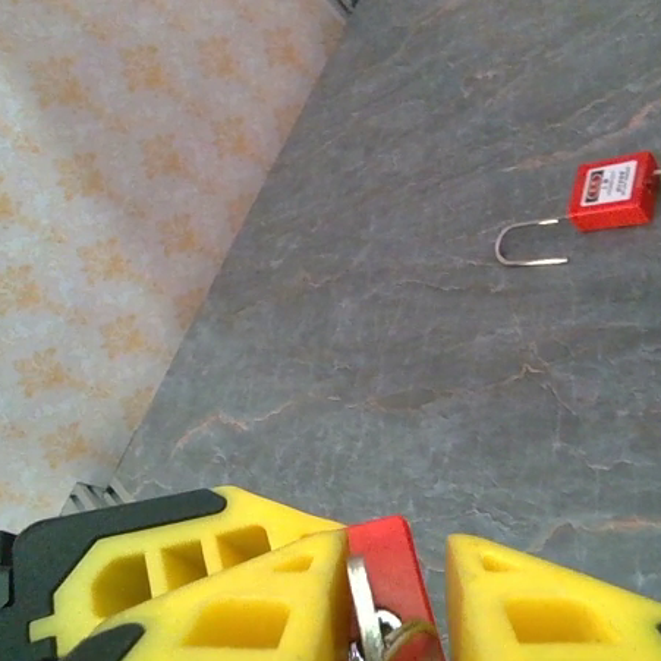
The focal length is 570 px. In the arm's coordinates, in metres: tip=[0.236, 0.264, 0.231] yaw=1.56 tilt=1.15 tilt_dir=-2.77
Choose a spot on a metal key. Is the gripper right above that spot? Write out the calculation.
Metal key: at (364, 623)
Spot straight below the gripper: (406, 564)
Error right in the picture ≈ -0.001 m
Error up in the picture ≈ -0.010 m
Picture right, in the arm's axes = (cos(yaw), sin(yaw)) = (cos(1.56), sin(1.56)) = (0.011, 1.000)
Picture up, in the arm's axes = (-sin(yaw), cos(yaw)) = (-1.000, 0.011)
Move = error right × picture right + error up × picture up = -0.001 × (0.011, 1.000) + (-0.010) × (-1.000, 0.011) = (0.010, -0.001) m
Target = tip + move = (0.236, 0.264) + (0.010, -0.001) = (0.246, 0.263) m
Distance to move = √(0.010² + (-0.001)²) = 0.010 m
Lined up (within 0.02 m)? 0.010 < 0.02, so yes
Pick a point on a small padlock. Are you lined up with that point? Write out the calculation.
Small padlock: at (613, 192)
Spot straight below the gripper: (406, 564)
Error right in the picture ≈ 0.010 m
Error up in the picture ≈ 0.234 m
Picture right, in the arm's axes = (cos(yaw), sin(yaw)) = (cos(1.56), sin(1.56)) = (0.011, 1.000)
Picture up, in the arm's axes = (-sin(yaw), cos(yaw)) = (-1.000, 0.011)
Move = error right × picture right + error up × picture up = 0.010 × (0.011, 1.000) + 0.234 × (-1.000, 0.011) = (-0.234, 0.013) m
Target = tip + move = (0.236, 0.264) + (-0.234, 0.013) = (0.002, 0.277) m
Distance to move = √((-0.234)² + 0.013²) = 0.234 m
Lined up (within 0.02 m)? 0.234 ≥ 0.02, so no
